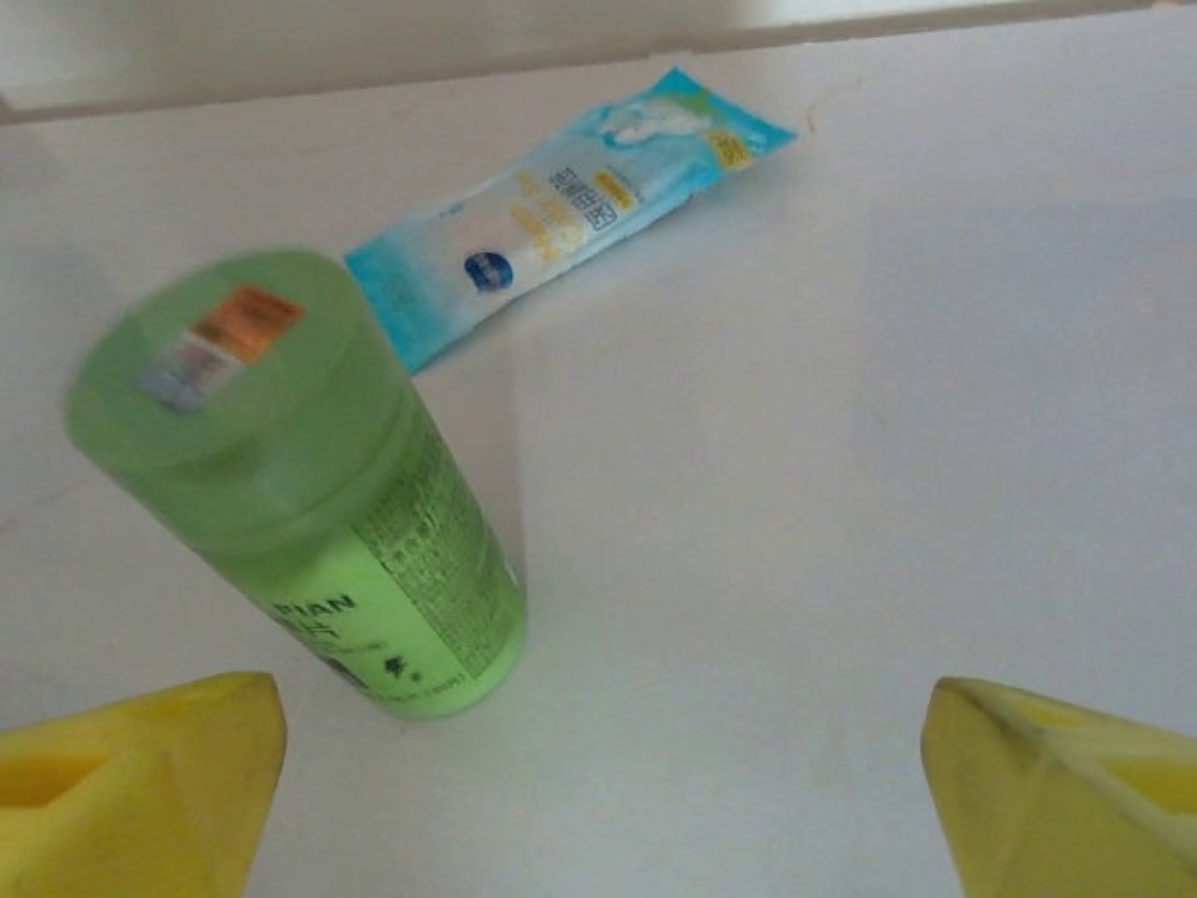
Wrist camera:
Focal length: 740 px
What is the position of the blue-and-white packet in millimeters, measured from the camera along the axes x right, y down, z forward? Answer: (-61, -69, 288)
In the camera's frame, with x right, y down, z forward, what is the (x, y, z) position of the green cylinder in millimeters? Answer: (-49, -6, 105)
